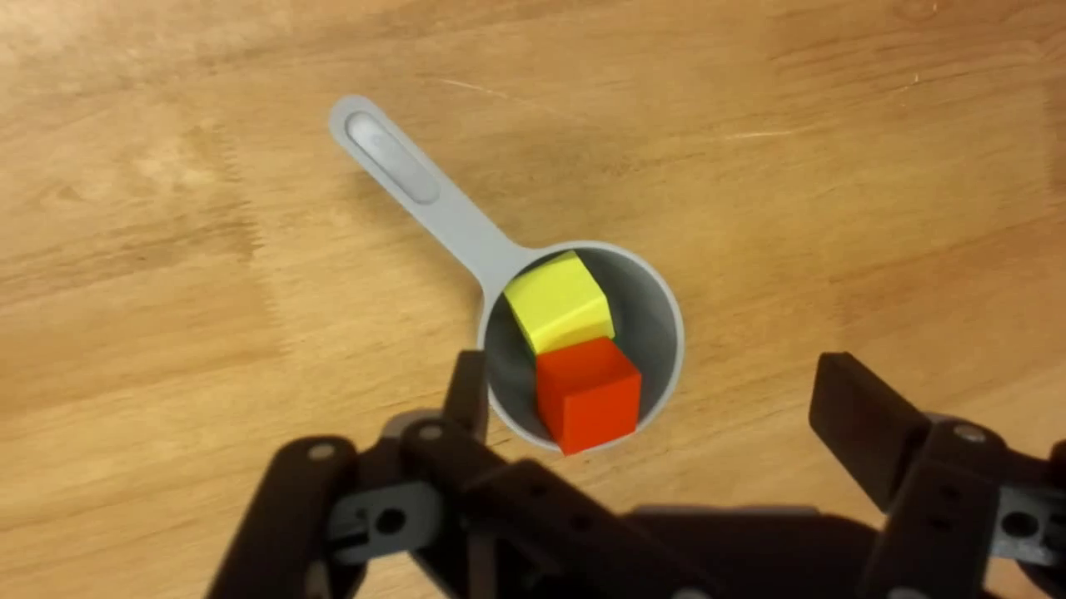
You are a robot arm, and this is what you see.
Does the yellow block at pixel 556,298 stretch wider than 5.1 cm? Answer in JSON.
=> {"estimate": false}
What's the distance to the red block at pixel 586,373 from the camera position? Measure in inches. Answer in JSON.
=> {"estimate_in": 9.2}
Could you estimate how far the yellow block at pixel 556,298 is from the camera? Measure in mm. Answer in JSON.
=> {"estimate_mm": 241}
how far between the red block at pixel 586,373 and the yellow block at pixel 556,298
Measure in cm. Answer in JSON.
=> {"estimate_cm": 3.2}
